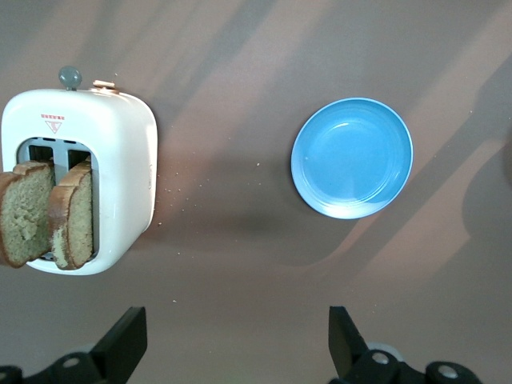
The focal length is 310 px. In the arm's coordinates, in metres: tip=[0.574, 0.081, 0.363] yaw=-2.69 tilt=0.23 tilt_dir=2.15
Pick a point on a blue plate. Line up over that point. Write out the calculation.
Blue plate: pixel (353, 148)
Going straight down, the gripper lands at: (245, 164)
Offset right in the picture ~ 0.180 m
Offset up in the picture ~ 0.023 m
Picture right, in the arm's axes = (cos(yaw), sin(yaw)) = (cos(-2.69), sin(-2.69)) = (-0.900, -0.436)
Picture up, in the arm's axes = (-sin(yaw), cos(yaw)) = (0.436, -0.900)
Move = offset right * picture right + offset up * picture up = 0.180 * (-0.900, -0.436) + 0.023 * (0.436, -0.900) = (-0.152, -0.099) m
New position = tip + move = (0.574, 0.081) + (-0.152, -0.099) = (0.422, -0.018) m
Distance to move = sqrt((-0.152)**2 + (-0.099)**2) = 0.181 m
Already lined up (within 0.02 m)? 0.181 >= 0.02, so no
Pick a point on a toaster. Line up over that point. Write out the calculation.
Toaster: pixel (68, 126)
Going straight down, the gripper lands at: (245, 164)
Offset right in the picture ~ -0.187 m
Offset up in the picture ~ 0.083 m
Picture right, in the arm's axes = (cos(yaw), sin(yaw)) = (cos(-2.69), sin(-2.69)) = (-0.900, -0.436)
Picture up, in the arm's axes = (-sin(yaw), cos(yaw)) = (0.436, -0.900)
Move = offset right * picture right + offset up * picture up = -0.187 * (-0.900, -0.436) + 0.083 * (0.436, -0.900) = (0.204, 0.007) m
New position = tip + move = (0.574, 0.081) + (0.204, 0.007) = (0.778, 0.088) m
Distance to move = sqrt(0.204**2 + 0.007**2) = 0.204 m
Already lined up (within 0.02 m)? 0.204 >= 0.02, so no
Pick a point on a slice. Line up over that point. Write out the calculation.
Slice: pixel (26, 187)
Going straight down, the gripper lands at: (245, 164)
Offset right in the picture ~ -0.225 m
Offset up in the picture ~ 0.024 m (measured parallel to the ground, though from here the point appears below the landing spot)
Picture right, in the arm's axes = (cos(yaw), sin(yaw)) = (cos(-2.69), sin(-2.69)) = (-0.900, -0.436)
Picture up, in the arm's axes = (-sin(yaw), cos(yaw)) = (0.436, -0.900)
Move = offset right * picture right + offset up * picture up = -0.225 * (-0.900, -0.436) + 0.024 * (0.436, -0.900) = (0.213, 0.077) m
New position = tip + move = (0.574, 0.081) + (0.213, 0.077) = (0.787, 0.158) m
Distance to move = sqrt(0.213**2 + 0.077**2) = 0.226 m
Already lined up (within 0.02 m)? 0.226 >= 0.02, so no
